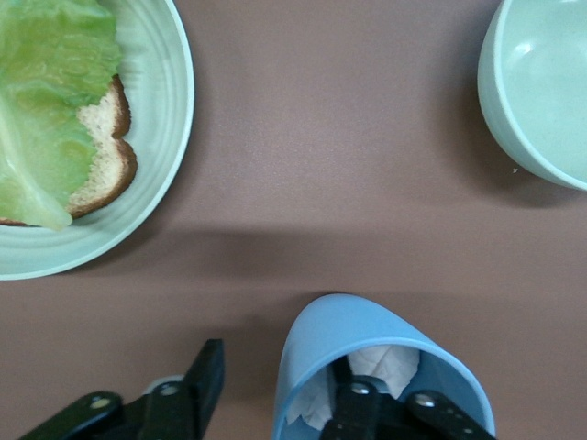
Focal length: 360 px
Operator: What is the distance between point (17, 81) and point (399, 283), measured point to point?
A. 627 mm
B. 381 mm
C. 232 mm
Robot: C.
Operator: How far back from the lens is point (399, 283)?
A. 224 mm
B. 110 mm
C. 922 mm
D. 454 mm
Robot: A.
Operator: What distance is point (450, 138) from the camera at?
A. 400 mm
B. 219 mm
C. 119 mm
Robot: B.
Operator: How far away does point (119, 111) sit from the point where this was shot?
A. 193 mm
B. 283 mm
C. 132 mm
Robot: A.
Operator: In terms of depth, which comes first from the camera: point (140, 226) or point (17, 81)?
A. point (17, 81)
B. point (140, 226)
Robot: A.
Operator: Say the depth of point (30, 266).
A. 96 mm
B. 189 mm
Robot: B.
